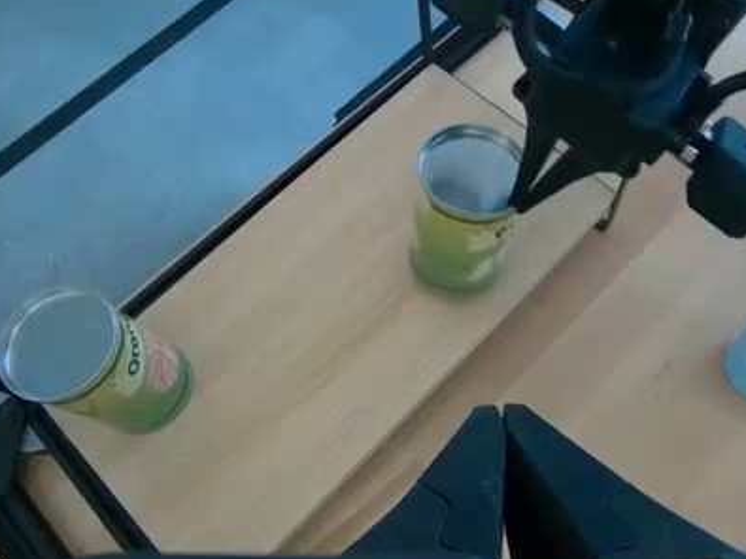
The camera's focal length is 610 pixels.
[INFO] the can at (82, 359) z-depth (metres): 0.340
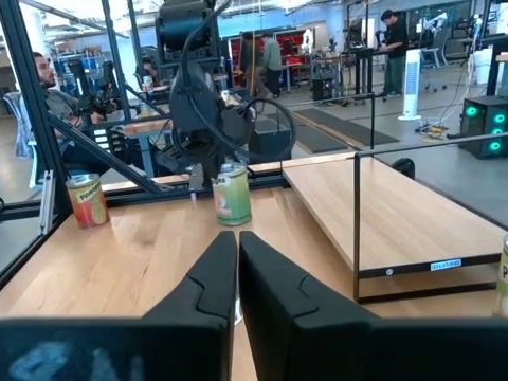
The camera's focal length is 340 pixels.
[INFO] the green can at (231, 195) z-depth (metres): 0.610
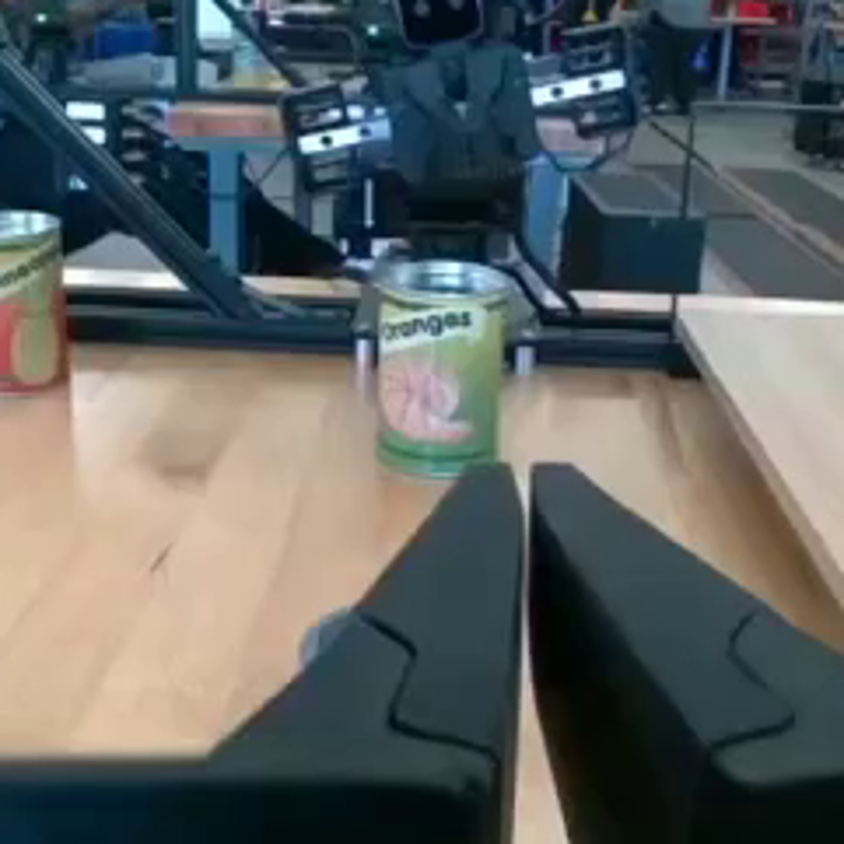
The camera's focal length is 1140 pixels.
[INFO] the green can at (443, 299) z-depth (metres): 0.575
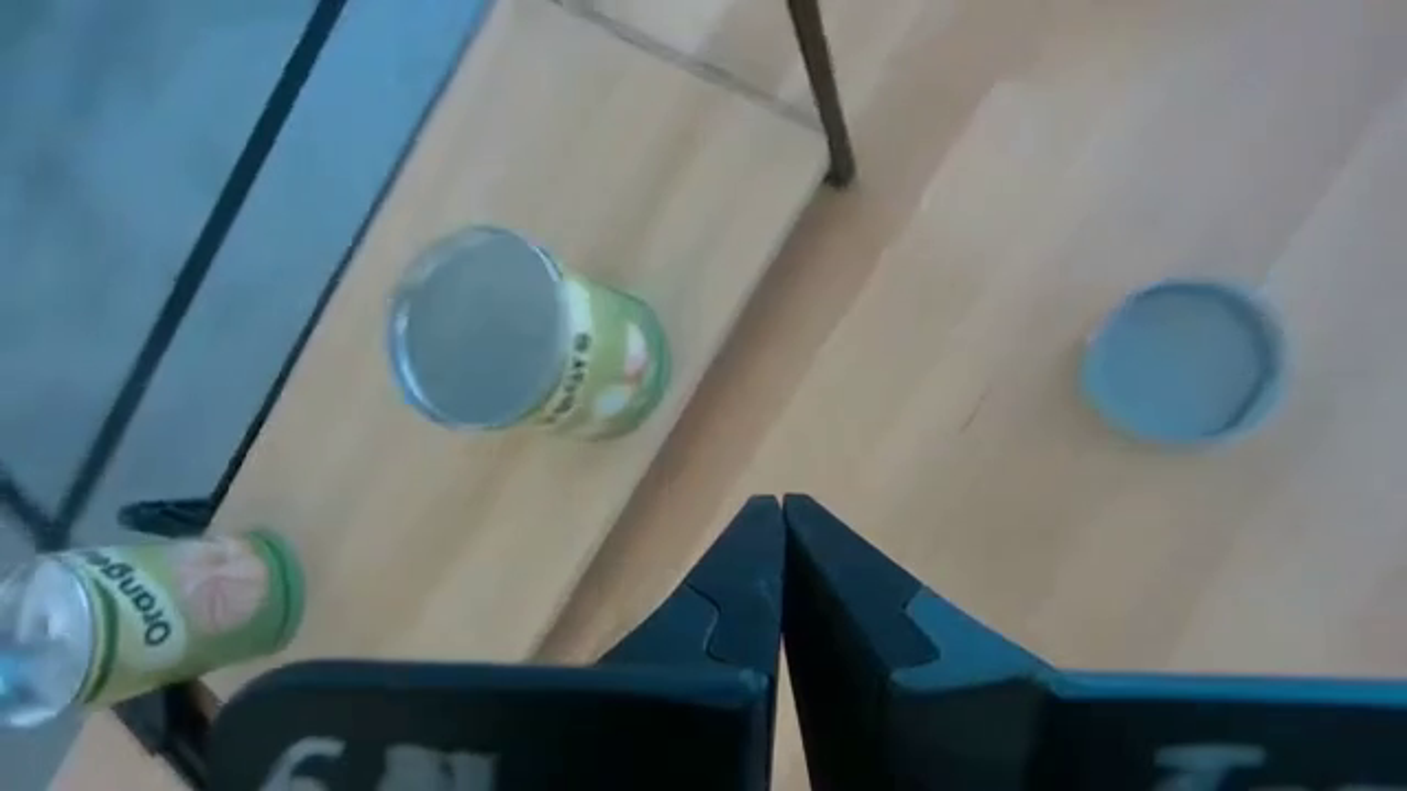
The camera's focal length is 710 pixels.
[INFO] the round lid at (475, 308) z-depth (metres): 0.249
